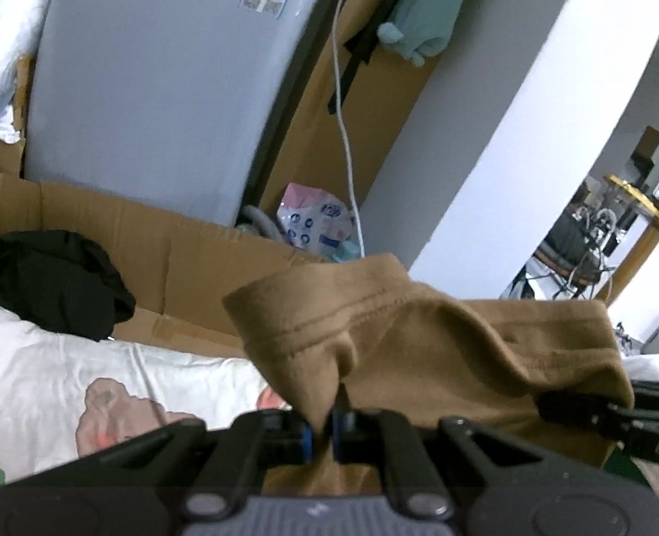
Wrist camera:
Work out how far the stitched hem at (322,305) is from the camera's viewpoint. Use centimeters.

Around 13.1 centimeters

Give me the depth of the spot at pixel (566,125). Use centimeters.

Around 52.9 centimeters

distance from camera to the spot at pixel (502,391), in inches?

Around 7.5 inches

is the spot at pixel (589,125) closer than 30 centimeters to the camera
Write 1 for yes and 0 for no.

0

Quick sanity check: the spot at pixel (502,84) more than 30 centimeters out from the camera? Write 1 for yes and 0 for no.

1

